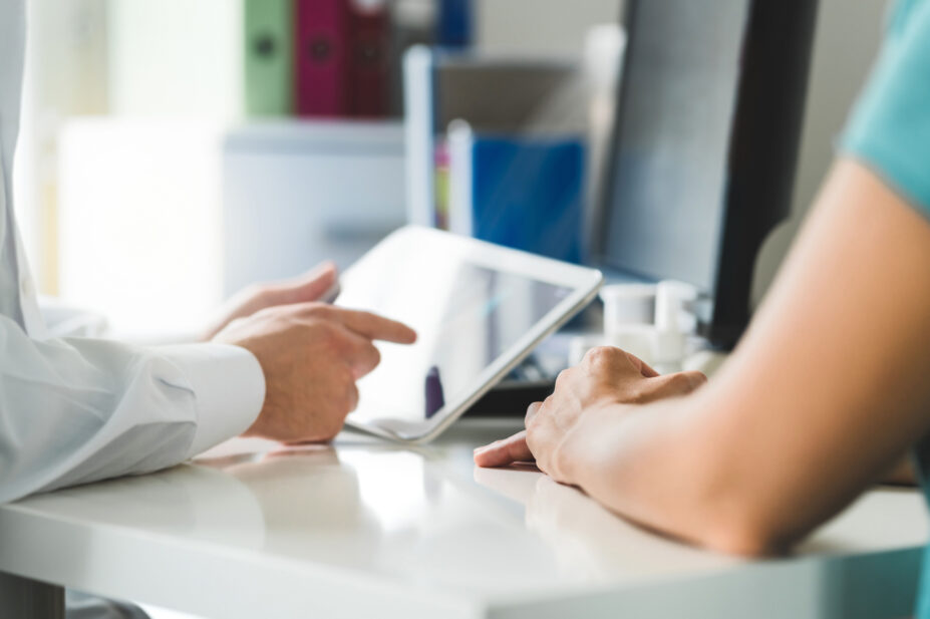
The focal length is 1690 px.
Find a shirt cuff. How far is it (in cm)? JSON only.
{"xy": [220, 389], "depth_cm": 110.2}
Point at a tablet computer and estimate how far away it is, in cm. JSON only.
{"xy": [451, 324], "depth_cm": 122.7}
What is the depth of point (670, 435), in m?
0.873
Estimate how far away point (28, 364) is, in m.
1.016
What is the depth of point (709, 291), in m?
1.357
